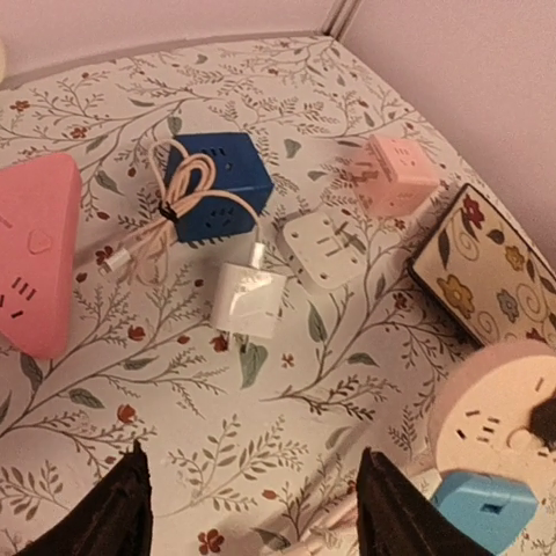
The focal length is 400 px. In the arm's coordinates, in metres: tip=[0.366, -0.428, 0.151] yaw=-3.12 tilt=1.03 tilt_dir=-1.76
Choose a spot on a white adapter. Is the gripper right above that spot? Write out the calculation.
White adapter: at (324, 263)
Where the gripper would land: (178, 479)
Offset right in the image ≈ 0.098 m
Offset up in the image ≈ 0.159 m
Image right, in the arm's axes = (cos(yaw), sin(yaw)) = (cos(-3.12), sin(-3.12)) = (-1.000, -0.022)
Image up, in the arm's axes = (-sin(yaw), cos(yaw)) = (0.022, -1.000)
Move = offset right × image right + offset up × image up = 0.098 × (-1.000, -0.022) + 0.159 × (0.022, -1.000) = (-0.095, -0.161) m
New position = tip + move = (0.366, -0.428) + (-0.095, -0.161) = (0.271, -0.589) m
Length of the move = √((-0.095)² + (-0.161)²) = 0.187 m
Lined up (within 0.02 m)? 0.187 ≥ 0.02, so no
